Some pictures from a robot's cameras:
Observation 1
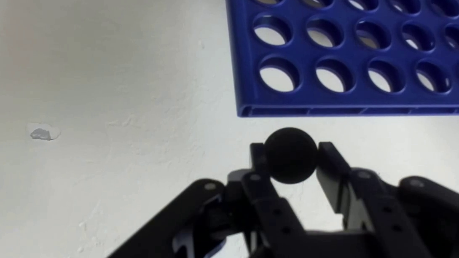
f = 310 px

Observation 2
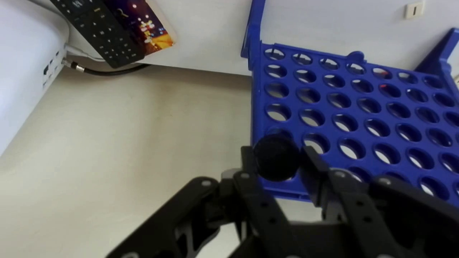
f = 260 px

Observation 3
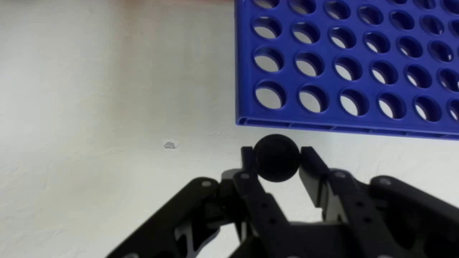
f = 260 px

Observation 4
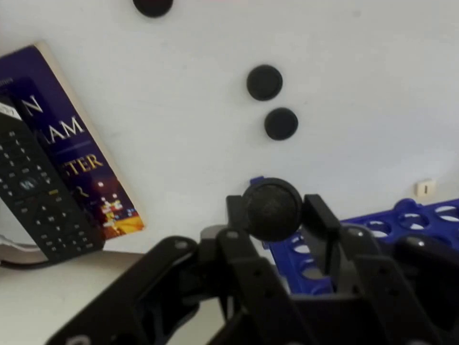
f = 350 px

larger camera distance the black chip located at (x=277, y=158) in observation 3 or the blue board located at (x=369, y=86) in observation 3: the blue board
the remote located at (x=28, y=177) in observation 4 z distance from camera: 0.28 metres
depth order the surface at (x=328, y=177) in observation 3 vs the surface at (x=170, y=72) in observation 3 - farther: the surface at (x=170, y=72) in observation 3
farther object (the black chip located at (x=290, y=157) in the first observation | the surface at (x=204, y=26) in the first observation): the surface at (x=204, y=26) in the first observation
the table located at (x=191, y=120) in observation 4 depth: 0.32 metres
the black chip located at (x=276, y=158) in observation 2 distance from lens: 0.16 metres
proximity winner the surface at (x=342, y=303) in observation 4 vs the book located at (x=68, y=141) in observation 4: the surface at (x=342, y=303) in observation 4
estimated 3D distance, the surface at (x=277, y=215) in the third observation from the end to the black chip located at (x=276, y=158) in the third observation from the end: 0.07 metres
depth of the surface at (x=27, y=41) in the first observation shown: 0.25 metres
